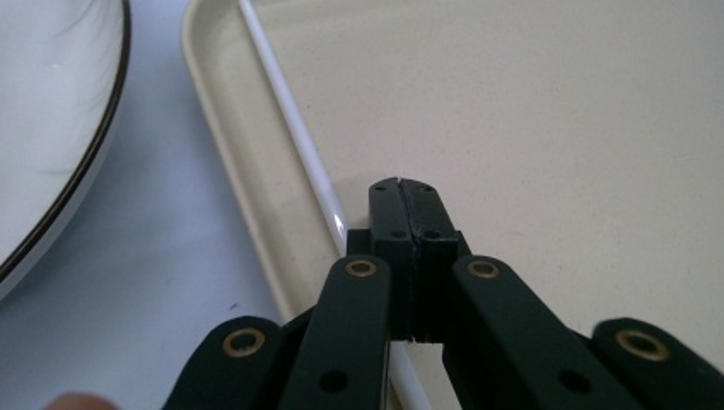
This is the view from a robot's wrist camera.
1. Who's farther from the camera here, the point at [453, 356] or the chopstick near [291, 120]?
Between the point at [453, 356] and the chopstick near [291, 120], the greater distance from the camera belongs to the chopstick near [291, 120].
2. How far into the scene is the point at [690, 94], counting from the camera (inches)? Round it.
The point at [690, 94] has a depth from the camera of 6 in.
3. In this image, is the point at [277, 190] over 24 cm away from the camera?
no
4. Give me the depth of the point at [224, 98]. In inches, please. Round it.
Along the camera's viewing axis, the point at [224, 98] is 5 in out.
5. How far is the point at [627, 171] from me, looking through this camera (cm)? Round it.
The range from the camera to the point at [627, 171] is 14 cm.
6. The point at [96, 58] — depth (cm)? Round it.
Along the camera's viewing axis, the point at [96, 58] is 10 cm out.
